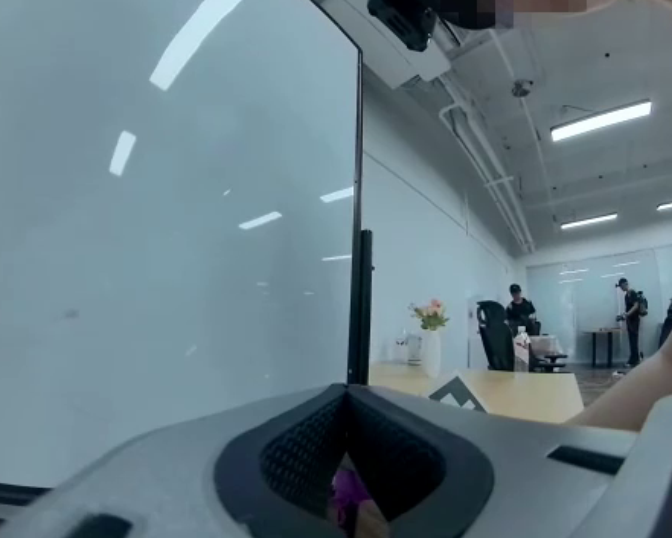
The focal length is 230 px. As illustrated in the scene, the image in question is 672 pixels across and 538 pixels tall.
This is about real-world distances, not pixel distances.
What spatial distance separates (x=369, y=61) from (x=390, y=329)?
1.965 metres

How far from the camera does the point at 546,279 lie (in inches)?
163.91

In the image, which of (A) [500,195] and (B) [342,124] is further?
(A) [500,195]

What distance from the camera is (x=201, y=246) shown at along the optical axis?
0.639 feet

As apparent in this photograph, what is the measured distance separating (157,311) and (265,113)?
263mm

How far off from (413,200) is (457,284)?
1047 mm

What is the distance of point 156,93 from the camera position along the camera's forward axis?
0.519 feet

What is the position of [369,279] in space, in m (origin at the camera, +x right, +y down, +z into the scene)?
(0.054, 0.017, 0.369)

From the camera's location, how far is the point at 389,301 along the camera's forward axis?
1485mm

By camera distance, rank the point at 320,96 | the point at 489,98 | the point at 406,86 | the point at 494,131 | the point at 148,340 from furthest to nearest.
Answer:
the point at 494,131 → the point at 489,98 → the point at 406,86 → the point at 320,96 → the point at 148,340

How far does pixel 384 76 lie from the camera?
148.7cm

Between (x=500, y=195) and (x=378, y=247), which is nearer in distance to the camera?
(x=378, y=247)

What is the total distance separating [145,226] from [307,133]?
25.7cm

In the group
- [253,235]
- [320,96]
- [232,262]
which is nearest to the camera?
[232,262]

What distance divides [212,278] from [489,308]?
1.698 metres

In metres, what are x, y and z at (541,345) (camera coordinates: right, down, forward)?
(2.074, 0.775, 1.799)

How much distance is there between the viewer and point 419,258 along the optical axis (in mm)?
1800

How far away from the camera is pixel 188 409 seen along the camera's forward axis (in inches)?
6.46

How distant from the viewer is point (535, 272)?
434.8 centimetres

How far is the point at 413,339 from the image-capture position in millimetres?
1244

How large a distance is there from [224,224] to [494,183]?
3.293 metres

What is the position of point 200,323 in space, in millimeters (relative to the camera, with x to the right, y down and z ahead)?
(-121, 49, 186)
